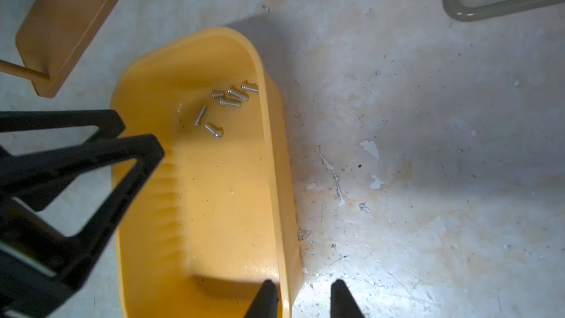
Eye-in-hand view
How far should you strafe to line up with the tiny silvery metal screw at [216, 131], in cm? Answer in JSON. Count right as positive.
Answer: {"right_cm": -8.7}
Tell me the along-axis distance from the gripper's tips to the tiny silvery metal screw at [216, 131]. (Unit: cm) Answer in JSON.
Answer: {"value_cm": 17.0}
